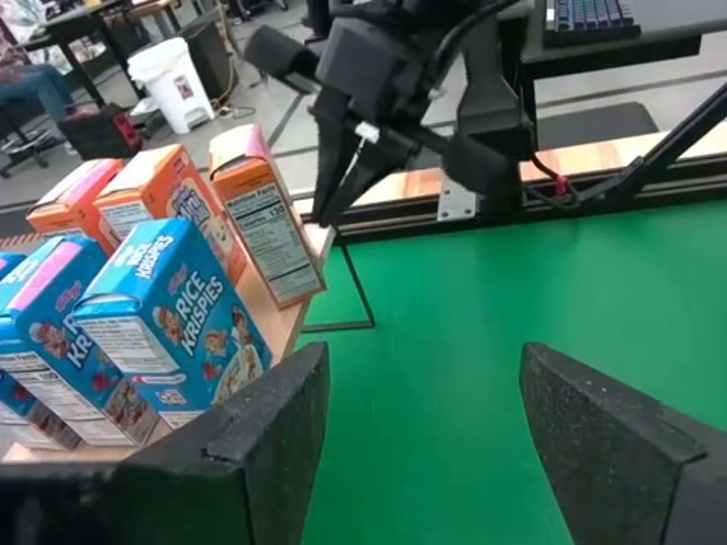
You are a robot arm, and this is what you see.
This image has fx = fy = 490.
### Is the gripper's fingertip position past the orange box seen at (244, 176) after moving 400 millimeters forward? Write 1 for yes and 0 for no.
1

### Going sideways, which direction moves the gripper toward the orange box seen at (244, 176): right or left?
left

